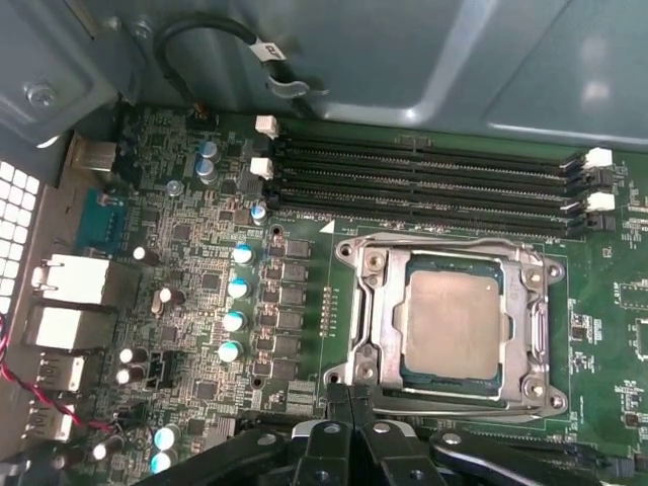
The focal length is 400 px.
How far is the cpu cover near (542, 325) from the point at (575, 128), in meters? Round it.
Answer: 0.09 m
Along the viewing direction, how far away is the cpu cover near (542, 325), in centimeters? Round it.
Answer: 17 cm
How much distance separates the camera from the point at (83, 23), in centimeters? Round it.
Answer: 12 cm
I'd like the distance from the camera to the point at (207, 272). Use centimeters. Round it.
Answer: 18 cm
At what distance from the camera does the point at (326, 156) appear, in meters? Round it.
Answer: 0.19 m
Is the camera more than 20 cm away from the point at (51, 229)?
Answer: no
